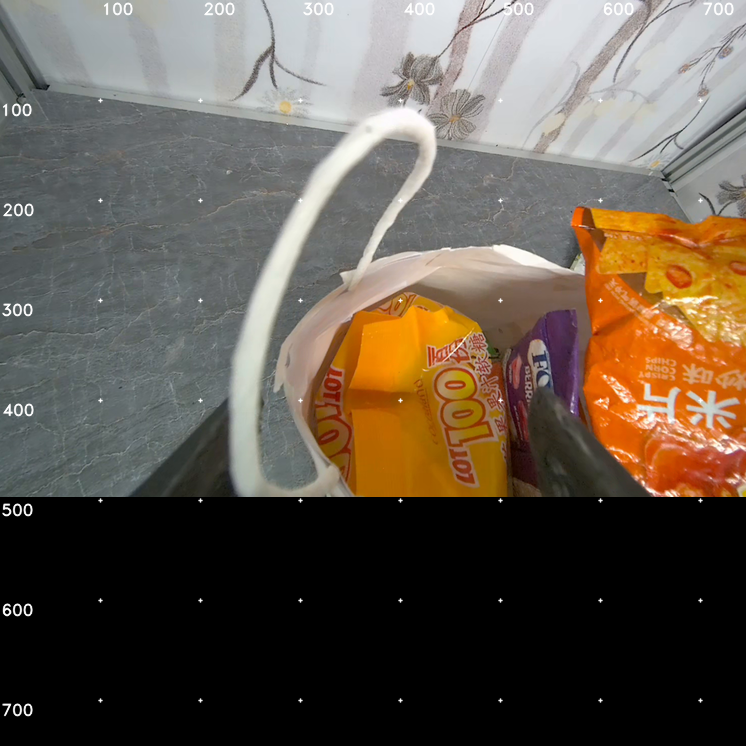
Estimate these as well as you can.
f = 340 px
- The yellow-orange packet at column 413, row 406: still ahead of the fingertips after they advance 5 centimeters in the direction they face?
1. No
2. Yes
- 2
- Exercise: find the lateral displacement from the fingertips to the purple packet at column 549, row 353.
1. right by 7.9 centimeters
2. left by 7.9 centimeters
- 1
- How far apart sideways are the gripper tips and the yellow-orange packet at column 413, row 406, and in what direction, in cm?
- right by 1.2 centimeters
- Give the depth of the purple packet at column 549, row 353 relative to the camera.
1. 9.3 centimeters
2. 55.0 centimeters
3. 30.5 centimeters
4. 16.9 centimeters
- 4
